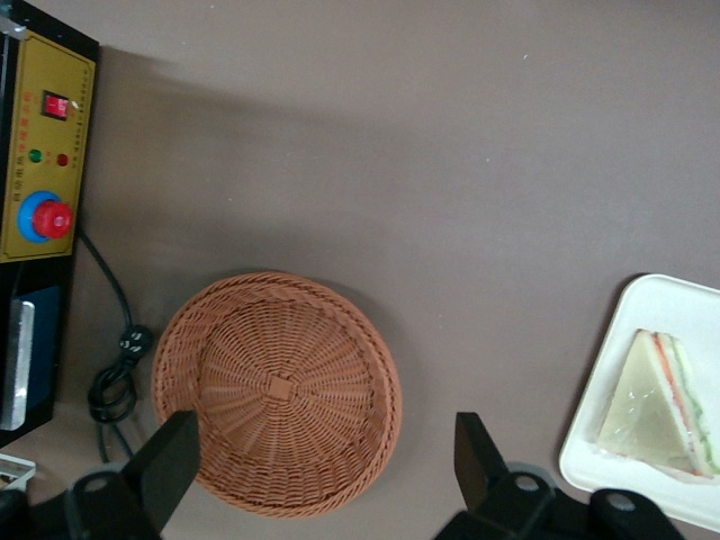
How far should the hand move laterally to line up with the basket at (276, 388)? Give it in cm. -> left by 9.1 cm
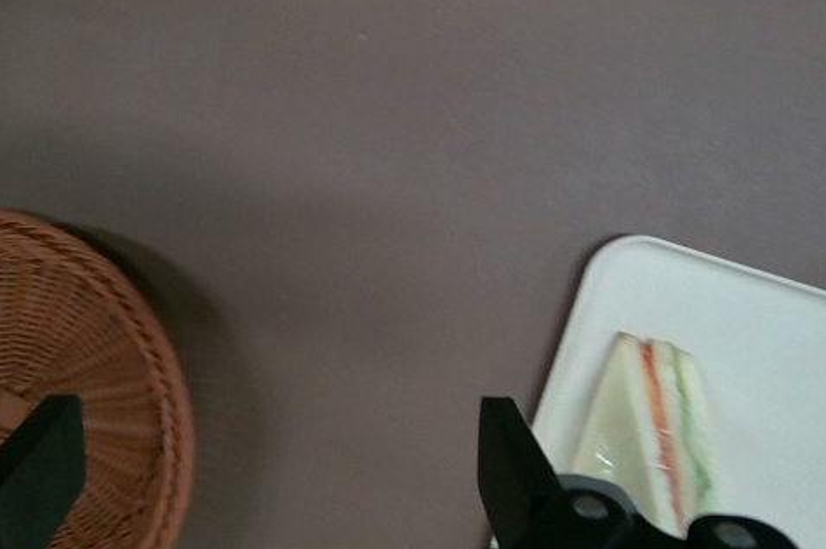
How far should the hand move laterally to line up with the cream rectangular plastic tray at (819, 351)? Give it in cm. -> right by 30.9 cm
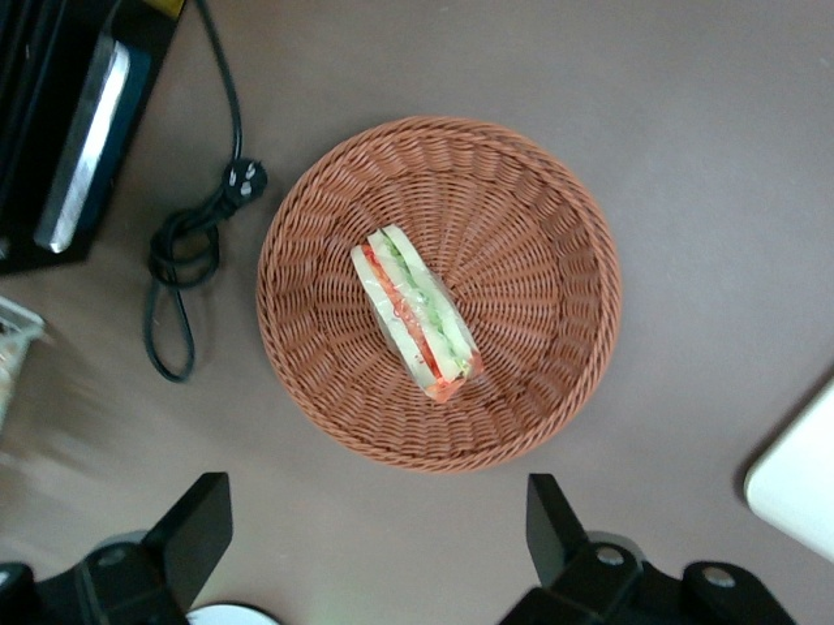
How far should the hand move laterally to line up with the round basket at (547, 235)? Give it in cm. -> right by 12.1 cm
